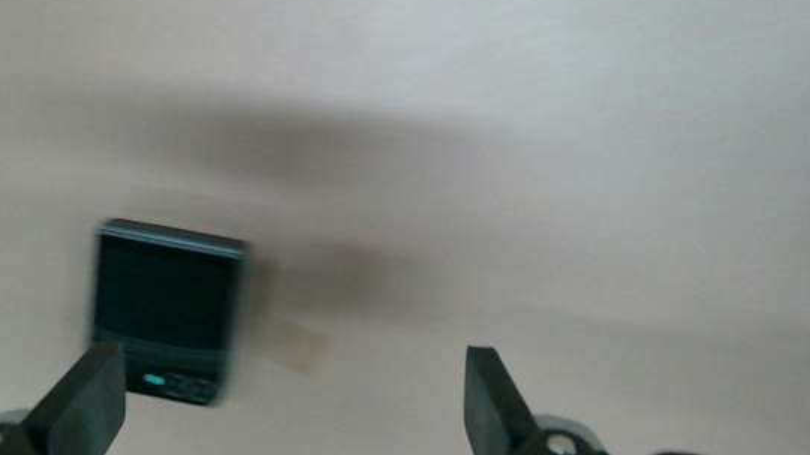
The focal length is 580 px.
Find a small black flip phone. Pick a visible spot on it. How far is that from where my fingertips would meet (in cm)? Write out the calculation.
Where the fingertips would meet: at (299, 358), depth: about 16.4 cm
Small black flip phone: at (169, 310), depth: about 27.8 cm
Forward = object depth - fingertip depth = 27.8 - 16.4 = 11.4 cm
Right of the fingertips: about -7.0 cm
Down from the fingertips: about 1.9 cm
Distance = sqrt(forward^2 + right^2 + down^2) = sqrt(11.4^2 + (-7.0)^2 + 1.9^2) = 13.5 cm
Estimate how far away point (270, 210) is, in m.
0.28
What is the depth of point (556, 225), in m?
0.28
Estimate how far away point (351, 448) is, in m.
0.30
